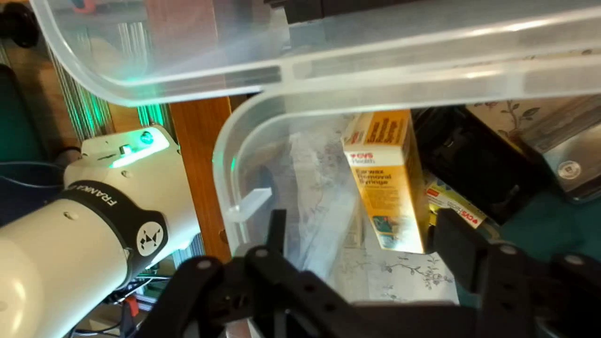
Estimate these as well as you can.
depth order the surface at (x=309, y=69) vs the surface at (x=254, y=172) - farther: the surface at (x=254, y=172)
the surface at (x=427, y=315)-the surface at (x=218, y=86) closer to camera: the surface at (x=427, y=315)
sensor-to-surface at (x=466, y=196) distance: 0.253 m
